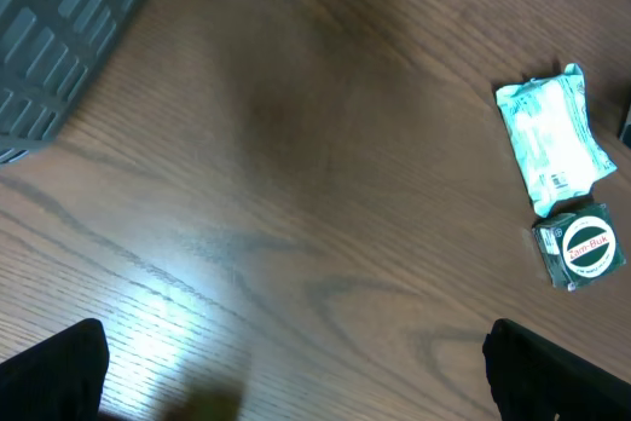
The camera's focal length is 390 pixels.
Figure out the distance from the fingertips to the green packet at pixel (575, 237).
36.3 centimetres
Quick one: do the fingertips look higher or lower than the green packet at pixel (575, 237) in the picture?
lower
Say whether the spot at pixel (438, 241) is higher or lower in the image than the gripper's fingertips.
higher
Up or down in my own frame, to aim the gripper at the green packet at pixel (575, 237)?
down
